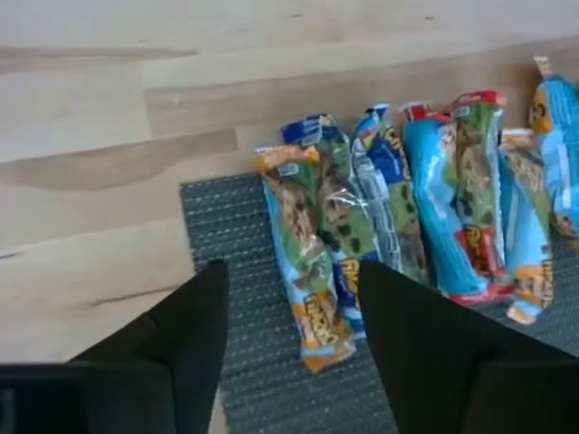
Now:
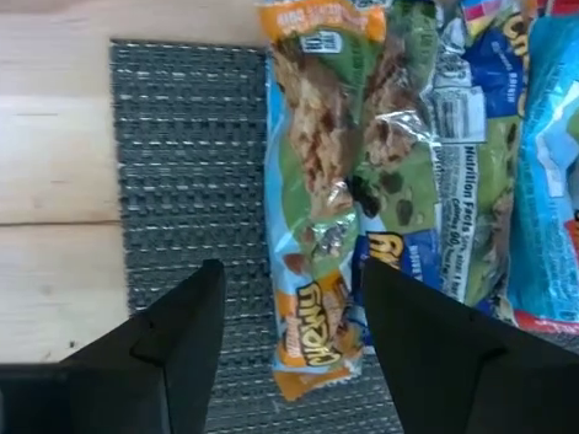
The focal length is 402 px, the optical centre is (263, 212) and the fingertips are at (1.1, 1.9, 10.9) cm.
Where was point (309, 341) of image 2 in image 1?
[317, 328]
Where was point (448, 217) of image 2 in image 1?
[384, 243]
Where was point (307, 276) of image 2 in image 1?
[308, 290]
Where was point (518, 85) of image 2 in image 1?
[400, 164]
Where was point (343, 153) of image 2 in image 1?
[311, 220]
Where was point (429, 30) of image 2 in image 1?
[343, 149]
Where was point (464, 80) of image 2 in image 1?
[370, 167]
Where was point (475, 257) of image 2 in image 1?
[404, 263]
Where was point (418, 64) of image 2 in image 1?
[341, 166]
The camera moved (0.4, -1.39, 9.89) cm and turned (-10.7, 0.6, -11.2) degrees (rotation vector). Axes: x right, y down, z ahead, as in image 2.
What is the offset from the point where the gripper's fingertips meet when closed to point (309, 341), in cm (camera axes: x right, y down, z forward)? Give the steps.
In image 1: (317, 328)
Lens distortion: small
With the camera's turn undone = (317, 328) rotated by (10.7, -0.6, 11.2) degrees = (295, 258)
Parallax in y = 258 − 341 = -83 px
Pixels from centre = 258 − 212 = 46 px
Depth = (focal length × move down − pixels from centre × move ahead) / parallax = (402 × (-1.39) − 46 × 9.89) / (-83) = (-558.78 − 454.94) / (-83) = -1013.72 / (-83) = 12.2 cm
Right of the camera = (x − centre x) × depth / focal length = (309 − 263) × 12.2 / 402 = 1.4 cm
Down from the camera = (y − centre y) × depth / focal length = (341 − 212) × 12.2 / 402 = 3.9 cm
Offset = (right, down, depth) − fingertips = (1.4, 3.9, 12.2) − (1.1, 1.9, 10.9) = (0.3, 2.0, 1.3) cm
If I closed now, would that point be between the fingertips? no
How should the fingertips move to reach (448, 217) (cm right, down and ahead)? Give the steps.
In image 1: (384, 243)
Lens distortion: small
With the camera's turn undone = (384, 243) rotated by (10.7, -0.6, 11.2) degrees = (378, 191)
Parallax in x = 378 − 448 = -70 px
Pixels from centre = 378 − 263 = 115 px
Depth = (focal length × move right − pixels from centre × move ahead) / parallax = (402 × 0.4 − 115 × 9.89) / (-70) = (160.8 − 1137.35) / (-70) = -976.55 / (-70) = 14.0 cm
Right of the camera = (x − centre x) × depth / focal length = (448 − 263) × 14.0 / 402 = 6.4 cm
Down from the camera = (y − centre y) × depth / focal length = (217 − 212) × 14.0 / 402 = 0.2 cm
Offset = (right, down, depth) − fingertips = (6.4, 0.2, 14.0) − (1.1, 1.9, 10.9) = (5.3, -1.7, 3.1) cm
If I closed now, would that point be between the fingertips? no
